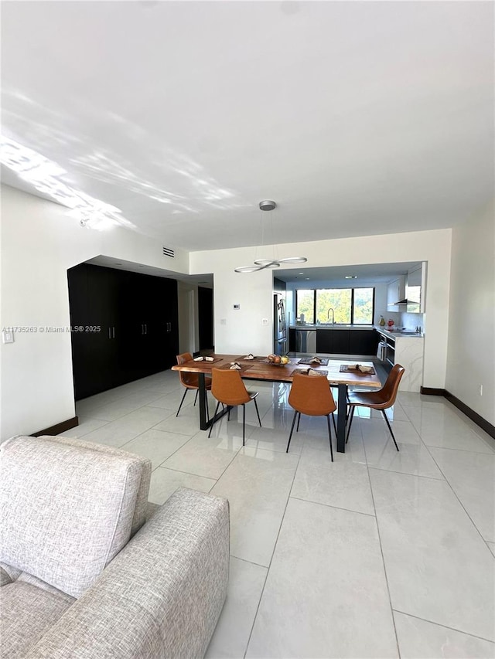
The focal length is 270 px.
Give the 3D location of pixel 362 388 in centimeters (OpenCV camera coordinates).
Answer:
(195, 101, 464)

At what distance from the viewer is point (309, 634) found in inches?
47.9

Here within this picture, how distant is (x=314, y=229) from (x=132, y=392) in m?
4.11

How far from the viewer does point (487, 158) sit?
2.23m

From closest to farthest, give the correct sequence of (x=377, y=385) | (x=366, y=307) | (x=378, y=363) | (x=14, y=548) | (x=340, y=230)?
(x=14, y=548) → (x=377, y=385) → (x=340, y=230) → (x=378, y=363) → (x=366, y=307)

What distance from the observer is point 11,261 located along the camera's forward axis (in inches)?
107

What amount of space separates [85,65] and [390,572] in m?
3.10

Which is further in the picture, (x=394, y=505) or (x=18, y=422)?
(x=18, y=422)

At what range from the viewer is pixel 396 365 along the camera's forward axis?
9.73 feet

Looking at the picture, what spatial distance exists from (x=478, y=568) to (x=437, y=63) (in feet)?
8.83

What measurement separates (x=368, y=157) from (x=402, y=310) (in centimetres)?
514

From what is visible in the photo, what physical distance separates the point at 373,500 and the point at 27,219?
4.15 m

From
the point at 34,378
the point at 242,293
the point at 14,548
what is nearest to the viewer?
the point at 14,548

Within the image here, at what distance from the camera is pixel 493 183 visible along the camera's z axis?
2688 mm

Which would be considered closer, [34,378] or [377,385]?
[377,385]

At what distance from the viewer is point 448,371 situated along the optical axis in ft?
14.0

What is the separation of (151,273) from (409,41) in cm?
516

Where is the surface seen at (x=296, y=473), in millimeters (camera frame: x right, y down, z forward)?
(430, 1266, 2389)

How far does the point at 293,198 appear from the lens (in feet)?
9.87

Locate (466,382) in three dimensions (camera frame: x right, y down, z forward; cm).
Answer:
(293, 71, 364)

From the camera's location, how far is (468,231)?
3.66 metres

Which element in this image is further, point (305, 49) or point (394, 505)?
point (394, 505)

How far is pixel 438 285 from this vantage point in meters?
4.34
